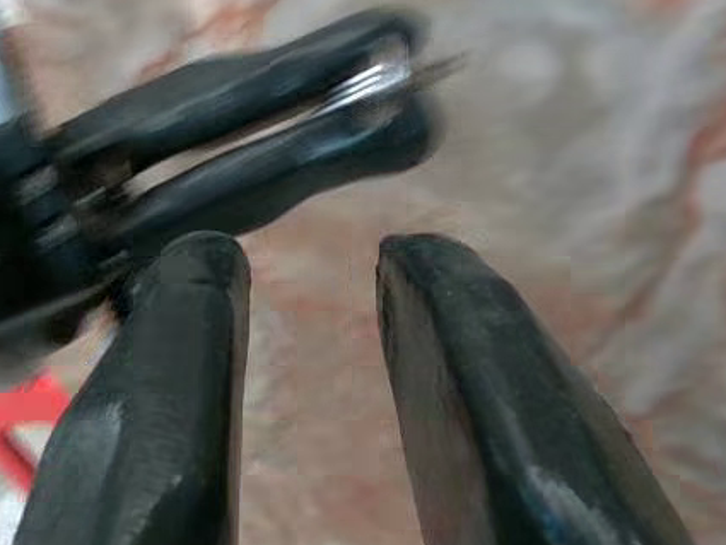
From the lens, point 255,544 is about 0.72 meters away.
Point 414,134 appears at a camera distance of 0.14 meters.
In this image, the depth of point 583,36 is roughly 0.28 meters.
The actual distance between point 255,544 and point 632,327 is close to 0.50 meters.
